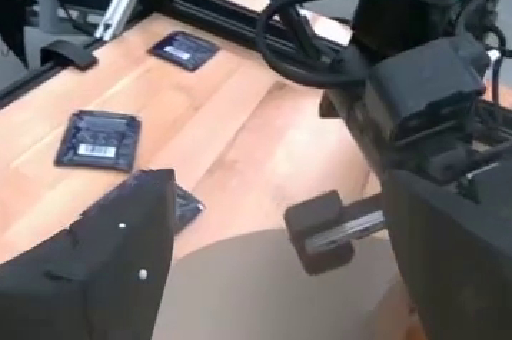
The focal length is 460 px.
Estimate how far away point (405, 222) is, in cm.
9.6
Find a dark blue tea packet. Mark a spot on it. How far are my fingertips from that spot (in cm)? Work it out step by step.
Where the fingertips would meet: pixel (286, 189), depth ~ 10.9 cm
Dark blue tea packet: pixel (180, 49), depth ~ 57.8 cm
Ahead = object depth - fingertip depth = 57.8 - 10.9 = 46.9 cm
Right of the fingertips ~ -8.6 cm
Down from the fingertips ~ -9.5 cm
Straight-line distance = sqrt(ahead**2 + right**2 + down**2) = sqrt(46.9**2 + (-8.6)**2 + (-9.5)**2) = 48.6 cm
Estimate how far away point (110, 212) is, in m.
0.079
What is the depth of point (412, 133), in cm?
24.5
